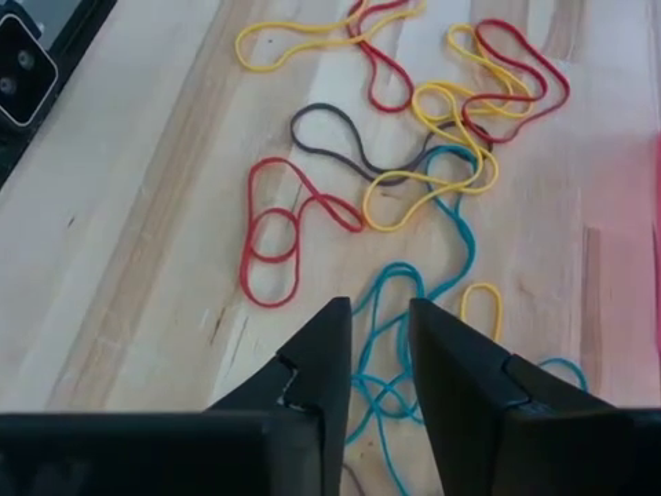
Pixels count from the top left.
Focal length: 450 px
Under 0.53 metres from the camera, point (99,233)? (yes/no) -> Yes
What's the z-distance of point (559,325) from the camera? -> About 0.234 metres
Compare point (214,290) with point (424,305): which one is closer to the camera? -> Point (424,305)
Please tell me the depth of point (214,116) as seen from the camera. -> About 0.268 metres
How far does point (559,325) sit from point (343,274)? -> About 0.118 metres
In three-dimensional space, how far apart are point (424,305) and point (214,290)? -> About 0.151 metres
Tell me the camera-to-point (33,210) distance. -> About 0.240 metres
